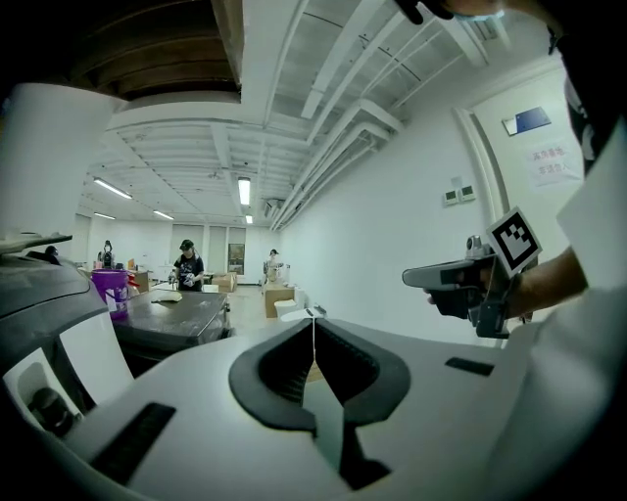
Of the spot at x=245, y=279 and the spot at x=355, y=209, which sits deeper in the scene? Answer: The spot at x=245, y=279.
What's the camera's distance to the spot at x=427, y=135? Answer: About 2.7 feet.
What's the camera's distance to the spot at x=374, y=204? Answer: About 4.7 feet.
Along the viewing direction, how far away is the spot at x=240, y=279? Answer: About 15.0 feet.
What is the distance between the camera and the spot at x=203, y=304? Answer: About 2.1 feet.
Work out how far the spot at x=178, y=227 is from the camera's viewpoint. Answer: About 13.2 feet.
